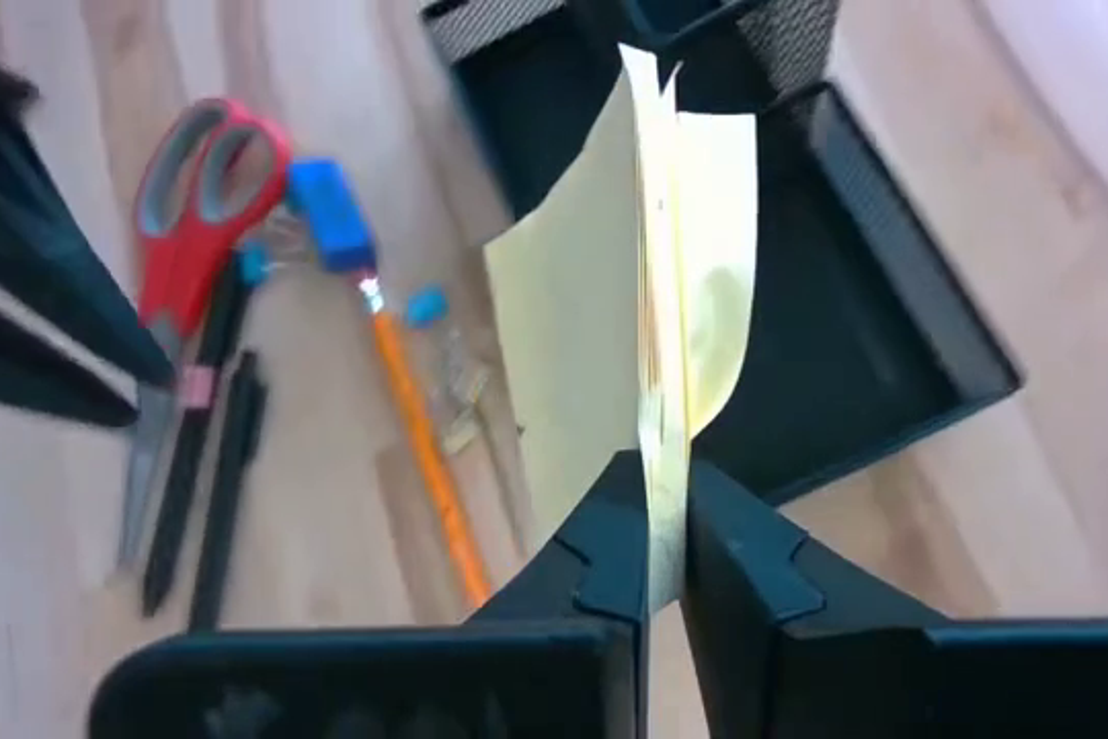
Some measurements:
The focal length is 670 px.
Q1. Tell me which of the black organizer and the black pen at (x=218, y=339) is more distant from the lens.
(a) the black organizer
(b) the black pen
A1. b

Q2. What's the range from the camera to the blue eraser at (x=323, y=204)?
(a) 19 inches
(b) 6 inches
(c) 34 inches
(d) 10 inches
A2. d

